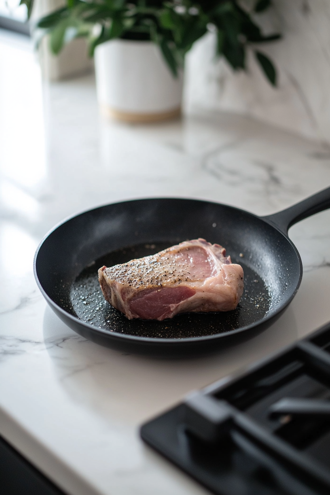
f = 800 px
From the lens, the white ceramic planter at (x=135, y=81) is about 4.1 ft away.
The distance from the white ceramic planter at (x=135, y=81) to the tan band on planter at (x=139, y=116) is 0.2 ft.
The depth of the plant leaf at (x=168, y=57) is 3.9 ft.
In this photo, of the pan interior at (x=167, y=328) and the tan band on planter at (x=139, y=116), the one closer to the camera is the pan interior.
